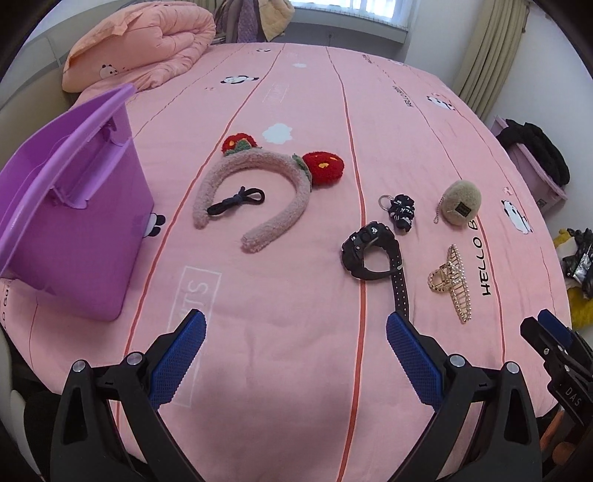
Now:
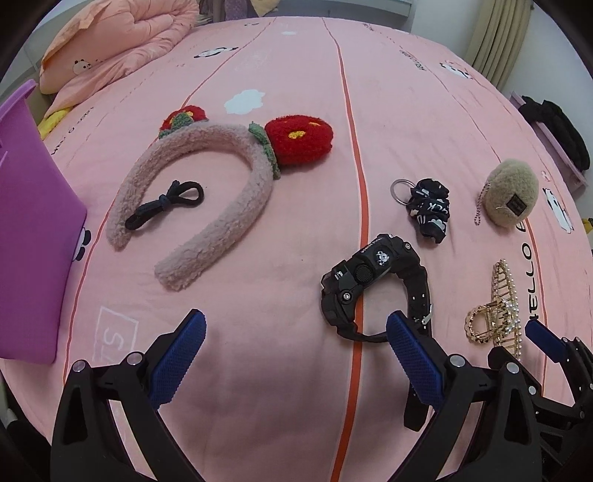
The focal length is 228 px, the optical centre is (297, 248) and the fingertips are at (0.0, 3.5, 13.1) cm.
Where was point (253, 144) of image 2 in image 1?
[298, 169]
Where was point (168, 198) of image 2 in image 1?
[241, 197]
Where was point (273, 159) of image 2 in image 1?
[310, 179]
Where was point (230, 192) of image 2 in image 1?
[283, 197]
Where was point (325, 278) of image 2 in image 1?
[344, 244]
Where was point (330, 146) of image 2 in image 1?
[341, 173]
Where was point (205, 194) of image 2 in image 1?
[265, 197]
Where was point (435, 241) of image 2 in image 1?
[405, 231]
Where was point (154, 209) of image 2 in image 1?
[232, 203]
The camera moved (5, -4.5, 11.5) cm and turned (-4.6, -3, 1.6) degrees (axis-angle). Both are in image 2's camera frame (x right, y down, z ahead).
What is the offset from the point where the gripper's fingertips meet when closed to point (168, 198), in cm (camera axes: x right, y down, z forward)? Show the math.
In image 1: (241, 197)
Lens distortion: too large to triangulate
Depth by eye ~ 16.9 cm
Right of the camera ~ -10.9 cm
Down from the camera ~ -4.3 cm
Offset = (right, down, depth) - fingertips = (-10.9, -4.3, 16.9) - (0.0, 3.5, 13.1) = (-10.9, -7.8, 3.8) cm
Between the fingers? no
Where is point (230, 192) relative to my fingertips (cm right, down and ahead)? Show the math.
In image 1: (283, 197)
Lens distortion: small
Without the rotation = (283, 197) rotated by (4.6, 3, -1.6) degrees = (293, 178)
Disparity in x = 293 - 230 = 63 px
Pixels from centre = 293 - 297 = -4 px
Depth = (focal length * move right - pixels from centre * move ahead) / disparity = (228 * 5 - (-4) * 11.5) / 63 = (1140 - (-46)) / 63 = 1186 / 63 = 18.8 cm
Right of the camera ~ -5.8 cm
Down from the camera ~ -4.8 cm
Offset = (right, down, depth) - fingertips = (-5.8, -4.8, 18.8) - (0.0, 3.5, 13.1) = (-5.8, -8.3, 5.7) cm
Between the fingers? no
